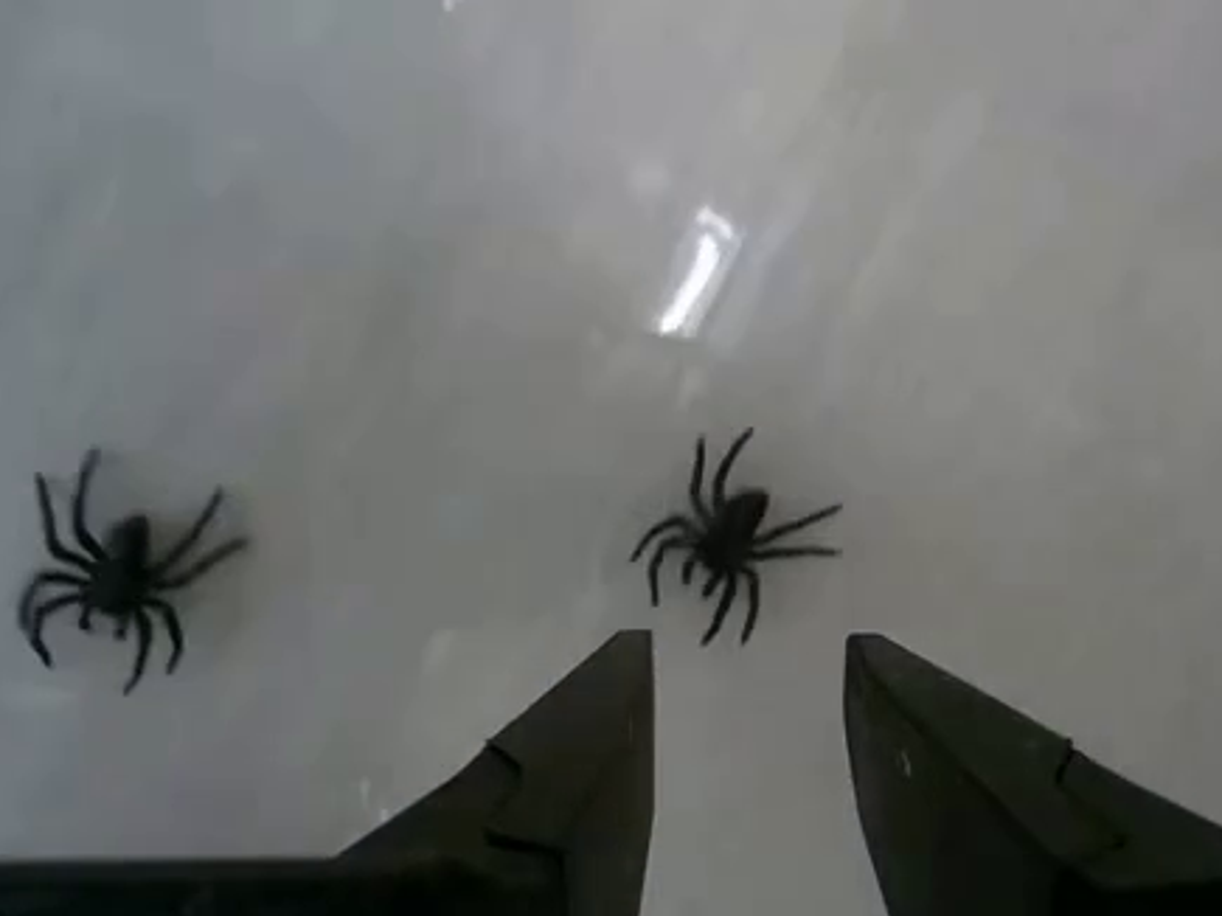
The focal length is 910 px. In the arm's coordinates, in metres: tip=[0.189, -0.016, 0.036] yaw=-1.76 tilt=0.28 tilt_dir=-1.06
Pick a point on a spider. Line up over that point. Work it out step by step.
Spider: at (723, 543)
Spot straight below the gripper: (677, 588)
Error right in the picture: about 0.008 m
Error up in the picture: about 0.008 m
Picture right, in the arm's axes = (cos(yaw), sin(yaw)) = (cos(-1.76), sin(-1.76)) = (-0.188, -0.982)
Picture up, in the arm's axes = (-sin(yaw), cos(yaw)) = (0.982, -0.188)
Move = error right * picture right + error up * picture up = 0.008 * (-0.188, -0.982) + 0.008 * (0.982, -0.188) = (0.006, -0.009) m
Goal = tip + move = (0.189, -0.016) + (0.006, -0.009) = (0.195, -0.025) m
Distance to move = sqrt(0.006^2 + (-0.009)^2) = 0.011 m
Lined up to begin with (within 0.02 m)? 0.011 < 0.02, so yes
